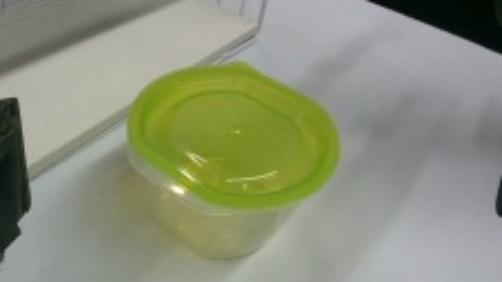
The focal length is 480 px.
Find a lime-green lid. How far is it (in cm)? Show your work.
Position in the image: (236, 136)
Edge pixels: (144, 88), (322, 184)
Apparent span = sqrt((322 - 144)**2 + (184 - 88)**2) = 202 px
Actual span ~ 10.2 cm
Distance from the camera = focal length * actual span / apparent span = 480 * 10.2 / 202 = 24.2 cm
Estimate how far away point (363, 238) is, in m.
0.278
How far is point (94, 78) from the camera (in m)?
0.336
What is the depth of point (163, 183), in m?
0.208
